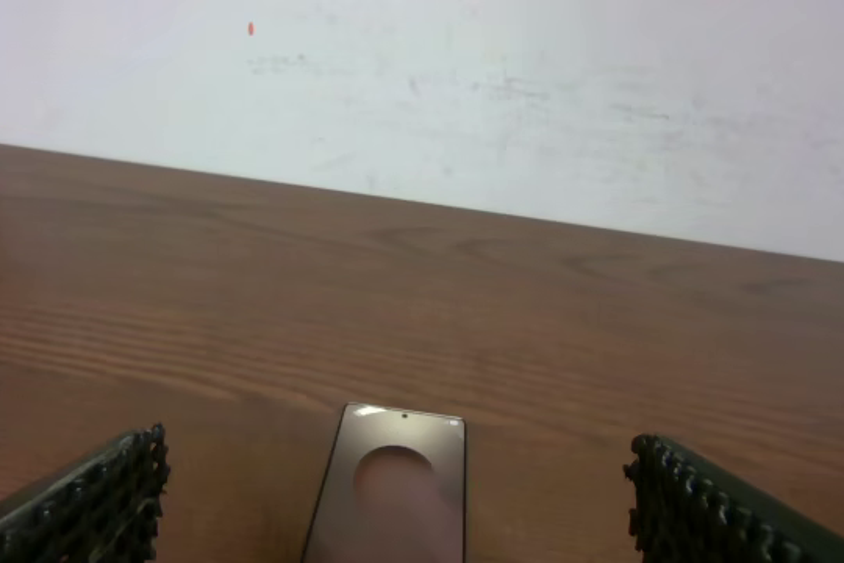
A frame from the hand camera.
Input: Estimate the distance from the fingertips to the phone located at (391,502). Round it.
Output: About 0.19 meters
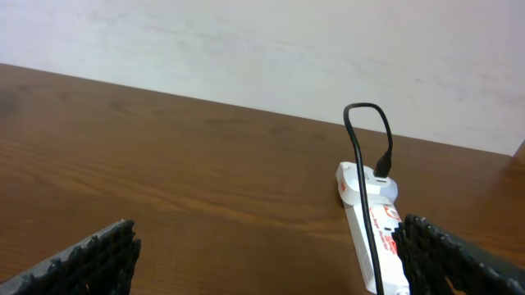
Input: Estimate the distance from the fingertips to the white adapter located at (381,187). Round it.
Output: About 0.28 meters
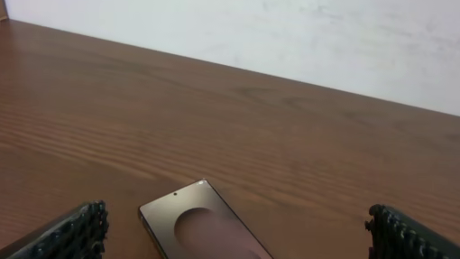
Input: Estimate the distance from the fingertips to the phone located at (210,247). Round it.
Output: About 0.18 meters
